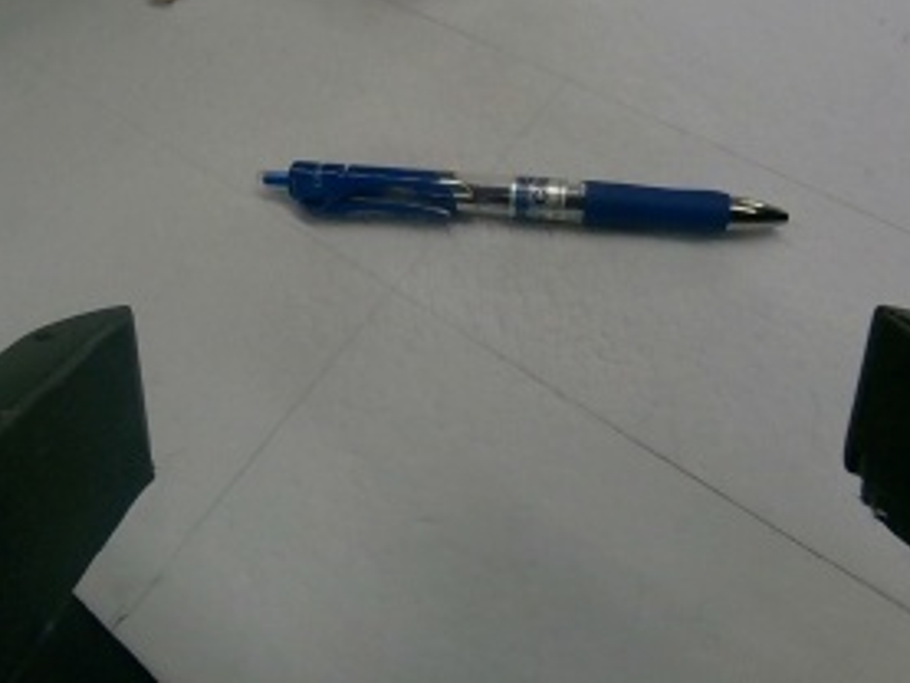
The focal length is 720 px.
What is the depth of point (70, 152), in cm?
23.8
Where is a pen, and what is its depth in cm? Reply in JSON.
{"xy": [340, 192], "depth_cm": 20.9}
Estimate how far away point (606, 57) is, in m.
0.235
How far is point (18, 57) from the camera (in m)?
0.263
